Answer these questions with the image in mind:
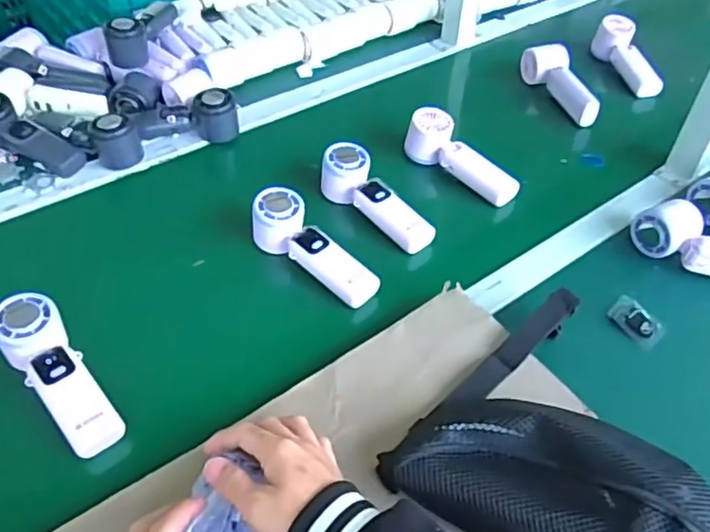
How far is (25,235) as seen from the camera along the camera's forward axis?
72.8 cm

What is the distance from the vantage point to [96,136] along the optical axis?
772mm

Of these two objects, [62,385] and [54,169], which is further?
[54,169]

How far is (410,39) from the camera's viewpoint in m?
1.053

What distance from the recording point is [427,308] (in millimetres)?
626

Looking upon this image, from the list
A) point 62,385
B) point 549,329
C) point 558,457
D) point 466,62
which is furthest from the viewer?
point 466,62

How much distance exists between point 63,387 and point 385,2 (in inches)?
31.70

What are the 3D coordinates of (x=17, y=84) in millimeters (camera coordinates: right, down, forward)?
(-452, -243, 843)

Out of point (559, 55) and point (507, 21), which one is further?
point (507, 21)

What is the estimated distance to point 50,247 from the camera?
0.749 metres

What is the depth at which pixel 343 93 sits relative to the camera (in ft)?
3.063

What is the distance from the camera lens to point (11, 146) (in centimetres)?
78.6

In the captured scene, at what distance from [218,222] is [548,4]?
751mm

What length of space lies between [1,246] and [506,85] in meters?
0.886

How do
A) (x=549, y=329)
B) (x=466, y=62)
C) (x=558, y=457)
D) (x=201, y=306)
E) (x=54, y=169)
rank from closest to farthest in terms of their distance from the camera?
(x=558, y=457)
(x=549, y=329)
(x=54, y=169)
(x=201, y=306)
(x=466, y=62)

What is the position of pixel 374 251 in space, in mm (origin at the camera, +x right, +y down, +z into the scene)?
(23, -17, 742)

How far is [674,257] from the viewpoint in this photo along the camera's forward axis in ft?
2.322

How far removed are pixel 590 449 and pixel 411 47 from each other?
2.487 feet

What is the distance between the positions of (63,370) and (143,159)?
343mm

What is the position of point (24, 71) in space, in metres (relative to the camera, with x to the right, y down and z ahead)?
(-0.452, -0.266, 0.860)

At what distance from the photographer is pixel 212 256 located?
0.895 m

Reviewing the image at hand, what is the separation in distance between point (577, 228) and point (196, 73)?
1.832ft
